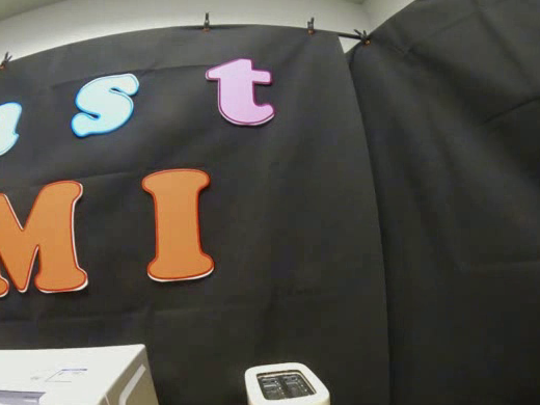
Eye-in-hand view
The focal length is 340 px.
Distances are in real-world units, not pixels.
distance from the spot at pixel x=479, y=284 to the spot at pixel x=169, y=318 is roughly seventy centimetres
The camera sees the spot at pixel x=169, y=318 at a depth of sixty-eight centimetres.
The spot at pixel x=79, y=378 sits thirty centimetres from the camera.
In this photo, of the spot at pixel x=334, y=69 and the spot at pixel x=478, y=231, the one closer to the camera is the spot at pixel x=478, y=231.
